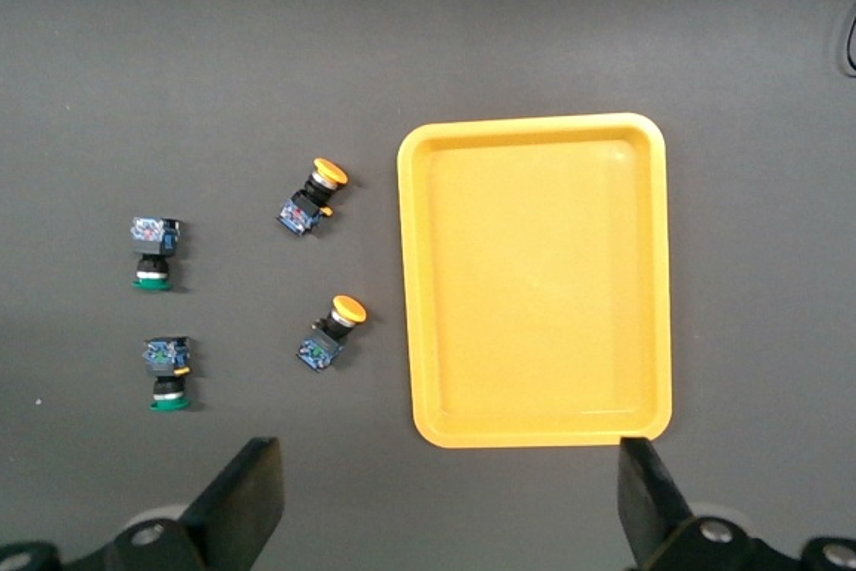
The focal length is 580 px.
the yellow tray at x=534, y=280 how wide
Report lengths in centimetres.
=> I'd say 26.8 cm.
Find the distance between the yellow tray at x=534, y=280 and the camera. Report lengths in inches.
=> Looks like 23.8 in.
